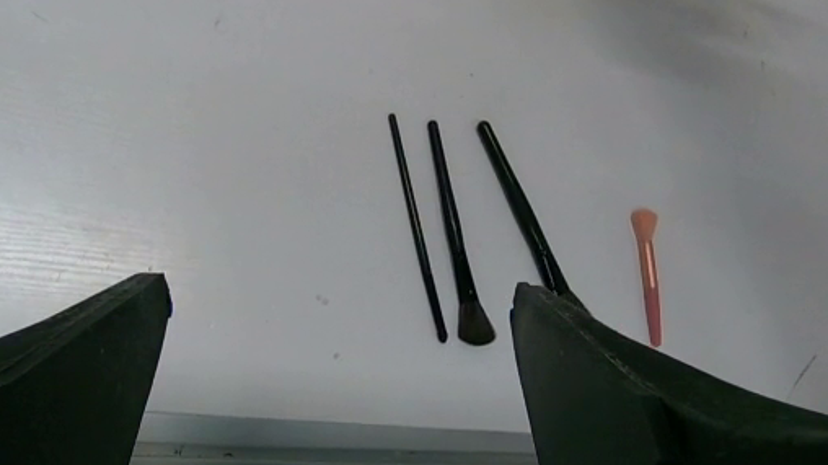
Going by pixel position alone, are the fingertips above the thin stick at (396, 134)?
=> no
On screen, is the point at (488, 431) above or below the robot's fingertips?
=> below
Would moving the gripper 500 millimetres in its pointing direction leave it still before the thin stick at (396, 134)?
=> no
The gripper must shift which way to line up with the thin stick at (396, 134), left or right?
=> right
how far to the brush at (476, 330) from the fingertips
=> 350 millimetres
